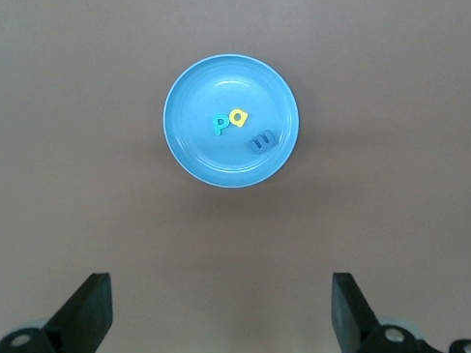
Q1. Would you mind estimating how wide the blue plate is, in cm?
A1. 20cm

